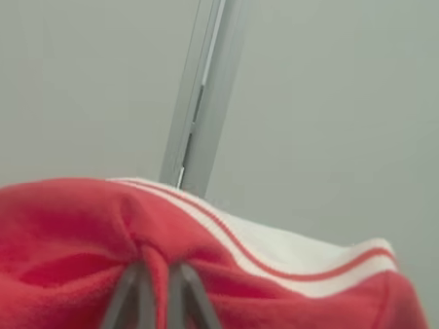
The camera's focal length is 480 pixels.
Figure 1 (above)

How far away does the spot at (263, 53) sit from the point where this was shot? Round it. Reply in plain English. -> The depth is 69 centimetres.
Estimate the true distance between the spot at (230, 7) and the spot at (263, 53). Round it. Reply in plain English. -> About 8 centimetres, straight-line.
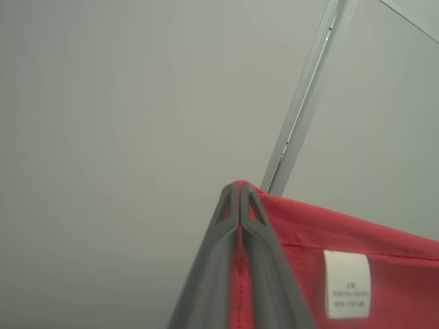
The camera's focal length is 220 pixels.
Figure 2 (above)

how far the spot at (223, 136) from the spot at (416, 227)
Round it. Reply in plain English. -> It's about 82 centimetres.
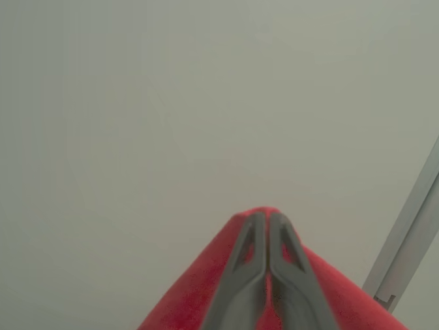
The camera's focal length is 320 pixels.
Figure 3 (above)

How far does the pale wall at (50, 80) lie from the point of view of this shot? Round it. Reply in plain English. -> It's about 38 centimetres away.
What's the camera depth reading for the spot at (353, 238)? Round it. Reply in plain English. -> Roughly 41 centimetres.
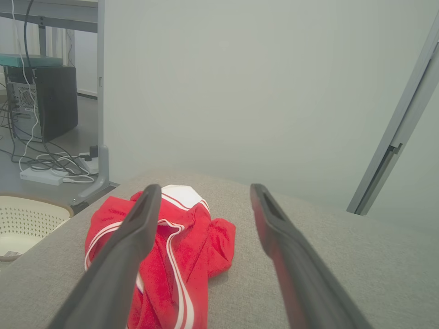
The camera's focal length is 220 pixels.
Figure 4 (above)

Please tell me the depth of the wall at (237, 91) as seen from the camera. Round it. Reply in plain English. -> 73 centimetres or so.
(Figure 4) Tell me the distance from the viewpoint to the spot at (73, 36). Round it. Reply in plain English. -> Estimated at 285 centimetres.
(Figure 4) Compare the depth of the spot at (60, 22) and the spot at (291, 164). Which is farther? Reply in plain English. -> It would be the spot at (60, 22).
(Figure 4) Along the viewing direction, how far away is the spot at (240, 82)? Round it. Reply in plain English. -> It's roughly 72 centimetres from the lens.
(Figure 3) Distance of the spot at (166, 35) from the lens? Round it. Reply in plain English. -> It's roughly 37 centimetres from the lens.
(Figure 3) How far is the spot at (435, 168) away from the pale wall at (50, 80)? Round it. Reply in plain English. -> ~48 centimetres
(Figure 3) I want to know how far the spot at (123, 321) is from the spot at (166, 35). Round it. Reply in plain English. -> Around 36 centimetres, point to point.
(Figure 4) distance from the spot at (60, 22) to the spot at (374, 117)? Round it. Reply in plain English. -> ~135 centimetres
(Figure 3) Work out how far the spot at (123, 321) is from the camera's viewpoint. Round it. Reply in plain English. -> It's 43 centimetres away.
